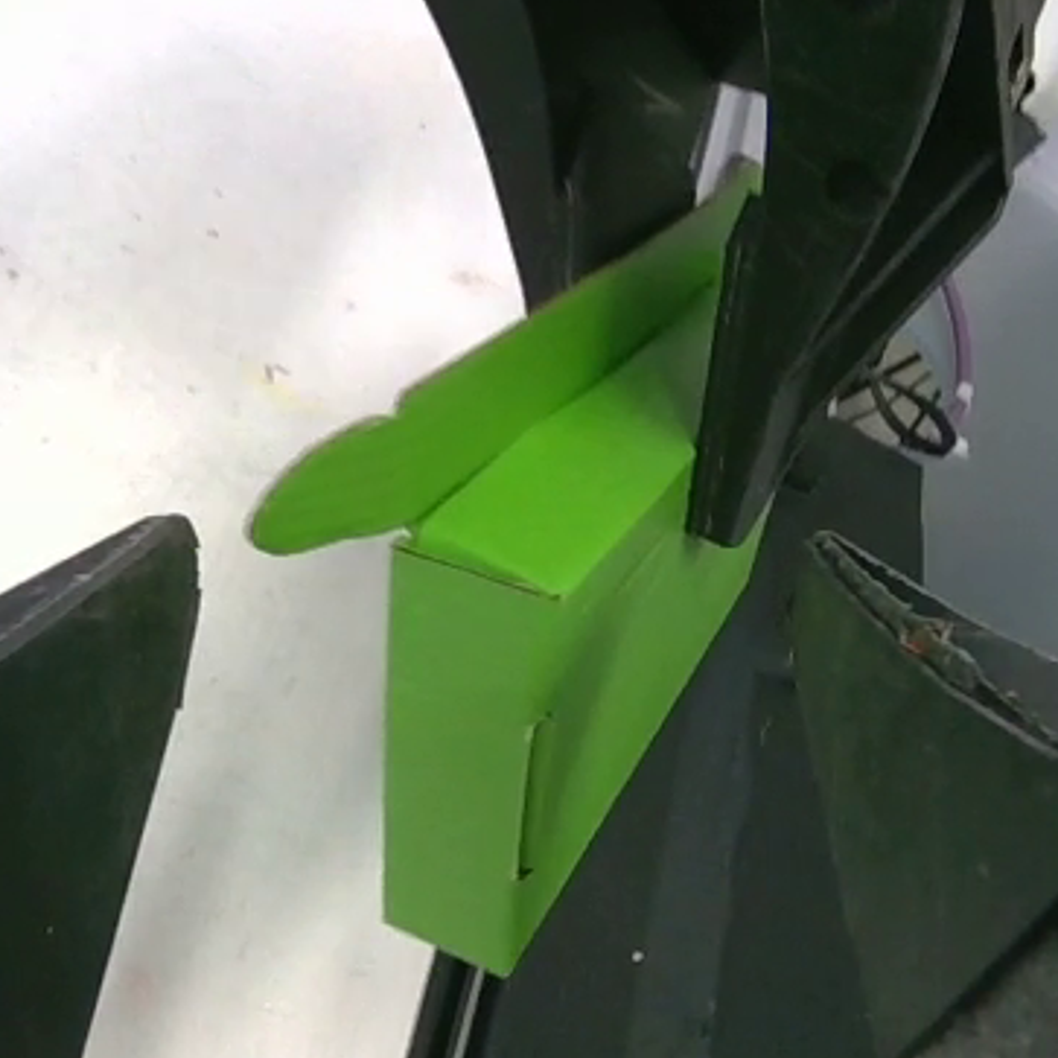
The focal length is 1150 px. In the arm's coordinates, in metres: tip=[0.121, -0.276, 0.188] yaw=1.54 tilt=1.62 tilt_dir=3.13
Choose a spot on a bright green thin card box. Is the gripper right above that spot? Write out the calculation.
Bright green thin card box: pixel (555, 598)
Going straight down, the gripper lands at: (465, 583)
Gap right in the image ≈ 0.010 m
Gap up in the image ≈ -0.004 m
Image right, in the arm's axes = (cos(yaw), sin(yaw)) = (cos(1.54), sin(1.54)) = (0.031, 1.000)
Image up, in the arm's axes = (-sin(yaw), cos(yaw)) = (-1.000, 0.031)
Move = gap right × image right + gap up × image up = 0.010 × (0.031, 1.000) + (-0.004) × (-1.000, 0.031) = (0.004, 0.010) m
Goal = tip + move = (0.121, -0.276) + (0.004, 0.010) = (0.125, -0.266) m
Length of the move = √(0.004² + 0.010²) = 0.011 m
Lined up (within 0.02 m)? 0.011 < 0.02, so yes
